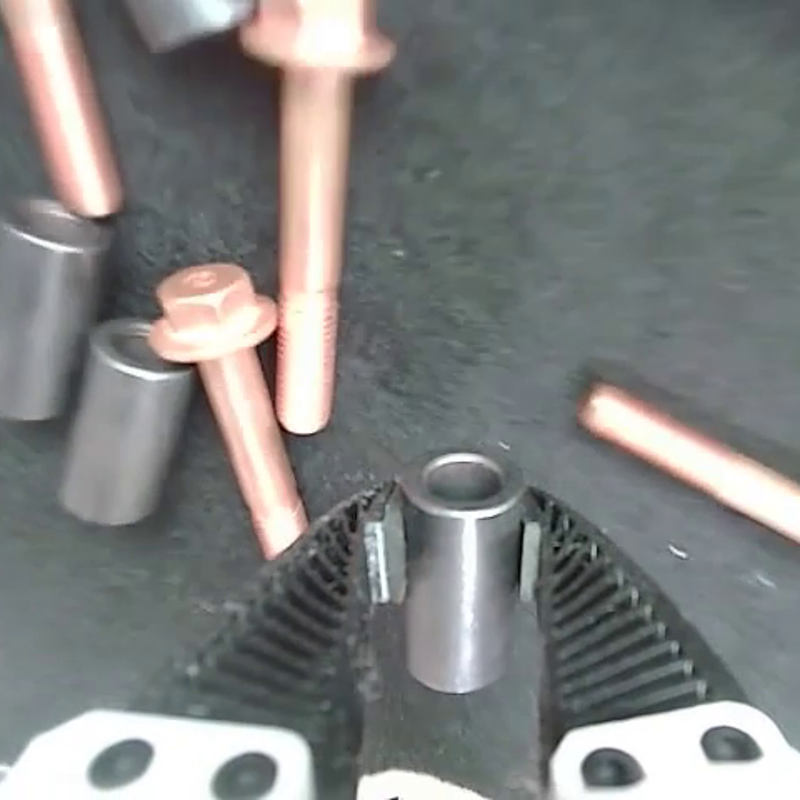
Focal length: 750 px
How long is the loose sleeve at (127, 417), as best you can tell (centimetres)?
4.0 centimetres
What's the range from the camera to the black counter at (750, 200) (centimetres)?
13.4 centimetres
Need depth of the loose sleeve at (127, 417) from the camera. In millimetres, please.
137 millimetres
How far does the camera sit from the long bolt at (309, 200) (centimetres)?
12.4 centimetres
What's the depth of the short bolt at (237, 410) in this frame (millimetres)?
142 millimetres
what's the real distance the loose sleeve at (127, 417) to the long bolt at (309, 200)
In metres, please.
0.052 metres
